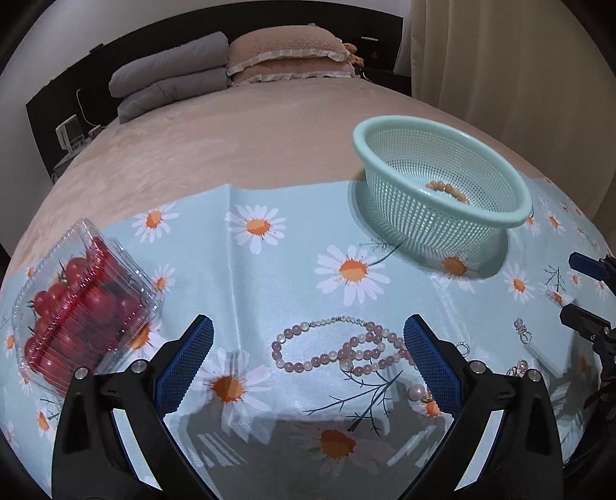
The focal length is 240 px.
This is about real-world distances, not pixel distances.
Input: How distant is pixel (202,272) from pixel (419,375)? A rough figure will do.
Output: 19 centimeters.
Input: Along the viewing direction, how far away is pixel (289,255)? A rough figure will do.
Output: 20 centimeters.
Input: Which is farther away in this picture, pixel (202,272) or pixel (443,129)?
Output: Pixel (443,129).
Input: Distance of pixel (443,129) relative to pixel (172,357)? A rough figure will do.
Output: 36 centimeters.
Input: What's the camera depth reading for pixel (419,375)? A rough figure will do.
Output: 14 centimeters.
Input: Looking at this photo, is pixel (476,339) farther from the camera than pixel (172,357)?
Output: Yes.
